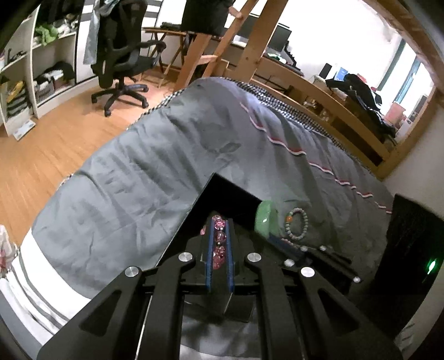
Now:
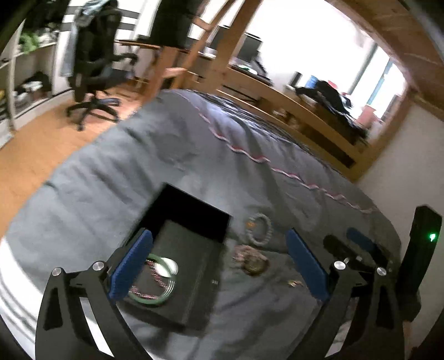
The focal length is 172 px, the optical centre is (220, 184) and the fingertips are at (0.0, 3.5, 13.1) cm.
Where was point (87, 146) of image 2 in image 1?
[125, 133]
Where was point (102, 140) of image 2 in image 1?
[142, 128]
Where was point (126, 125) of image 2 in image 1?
[166, 113]
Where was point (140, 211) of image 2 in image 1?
[189, 201]
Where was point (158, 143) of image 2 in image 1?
[202, 132]
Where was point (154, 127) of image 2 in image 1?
[198, 115]
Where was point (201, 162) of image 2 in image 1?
[243, 153]
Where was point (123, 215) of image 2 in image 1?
[166, 206]
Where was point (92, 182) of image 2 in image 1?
[132, 171]
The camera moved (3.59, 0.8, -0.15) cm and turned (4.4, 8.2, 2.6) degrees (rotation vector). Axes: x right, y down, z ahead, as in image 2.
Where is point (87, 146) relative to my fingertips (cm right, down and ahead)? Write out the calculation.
Same point in image 1: (125, 133)
Lens distortion: too large to triangulate
Depth ≈ 22.2 cm
Right of the camera ≈ -22.7 cm
Down from the camera ≈ -6.6 cm
Offset = (right, down, depth) − fingertips = (-22.7, -6.6, 22.2) − (0.0, 3.5, 13.1) = (-22.7, -10.1, 9.1) cm
Would closing now pinch that exact spot? no
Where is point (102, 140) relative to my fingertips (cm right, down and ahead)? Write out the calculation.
Same point in image 1: (142, 128)
Lens distortion: too large to triangulate
Depth ≈ 23.6 cm
Right of the camera ≈ -20.2 cm
Down from the camera ≈ -7.5 cm
Offset = (right, down, depth) − fingertips = (-20.2, -7.5, 23.6) − (0.0, 3.5, 13.1) = (-20.2, -11.0, 10.5) cm
Would closing now pinch that exact spot? no
